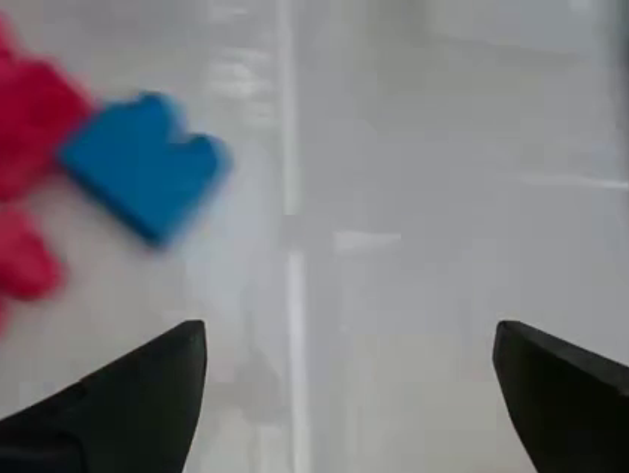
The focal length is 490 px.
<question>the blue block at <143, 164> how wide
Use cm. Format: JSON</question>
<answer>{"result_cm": 6.4}</answer>
